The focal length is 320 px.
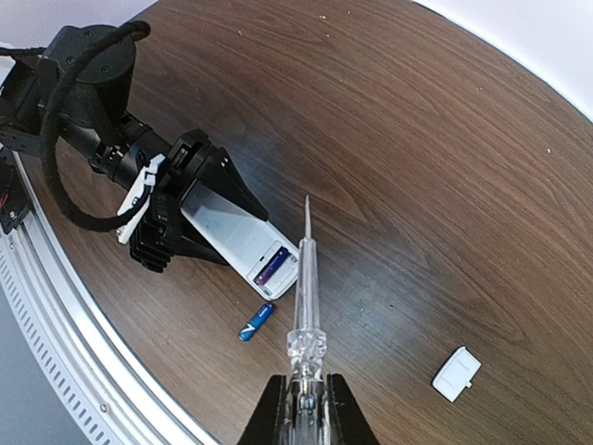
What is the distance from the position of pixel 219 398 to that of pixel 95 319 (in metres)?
0.166

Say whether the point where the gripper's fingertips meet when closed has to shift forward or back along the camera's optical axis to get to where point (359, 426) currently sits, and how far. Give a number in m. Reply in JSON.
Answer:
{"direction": "back", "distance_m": 0.030}

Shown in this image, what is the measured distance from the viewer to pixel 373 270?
304 millimetres

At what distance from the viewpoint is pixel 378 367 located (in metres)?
0.270

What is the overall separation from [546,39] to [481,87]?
0.644 ft

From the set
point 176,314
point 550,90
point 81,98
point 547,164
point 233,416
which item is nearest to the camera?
point 81,98

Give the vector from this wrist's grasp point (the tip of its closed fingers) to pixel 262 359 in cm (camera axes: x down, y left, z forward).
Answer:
(7.6, 3.8, 18.4)

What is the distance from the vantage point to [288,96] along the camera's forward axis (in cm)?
38.6

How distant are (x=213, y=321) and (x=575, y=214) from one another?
1.554ft

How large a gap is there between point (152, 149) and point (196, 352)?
0.194 metres

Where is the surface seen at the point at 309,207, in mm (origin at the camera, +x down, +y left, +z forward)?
(-14, -9, 329)

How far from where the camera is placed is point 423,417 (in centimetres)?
24.9

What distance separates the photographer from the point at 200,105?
1.273 feet

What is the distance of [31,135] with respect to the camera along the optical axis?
185 mm

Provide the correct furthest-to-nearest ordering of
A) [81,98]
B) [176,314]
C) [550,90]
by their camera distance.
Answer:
[550,90]
[176,314]
[81,98]

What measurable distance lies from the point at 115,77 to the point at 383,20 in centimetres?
45.8

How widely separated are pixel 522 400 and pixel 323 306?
25.0 centimetres

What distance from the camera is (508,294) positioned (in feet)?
0.939

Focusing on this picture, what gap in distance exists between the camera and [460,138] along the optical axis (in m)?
0.357

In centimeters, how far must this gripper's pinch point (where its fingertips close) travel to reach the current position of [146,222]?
12.9

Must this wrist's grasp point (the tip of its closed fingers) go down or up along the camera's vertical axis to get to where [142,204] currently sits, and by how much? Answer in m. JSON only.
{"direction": "up", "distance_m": 0.064}

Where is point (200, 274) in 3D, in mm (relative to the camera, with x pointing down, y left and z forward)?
(55, 103, 308)

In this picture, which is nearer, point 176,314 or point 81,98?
point 81,98

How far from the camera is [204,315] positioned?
29.3 centimetres

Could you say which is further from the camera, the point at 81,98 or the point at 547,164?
the point at 547,164

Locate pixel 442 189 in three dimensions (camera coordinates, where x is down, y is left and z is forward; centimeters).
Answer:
(-3.5, -16.0, 33.2)
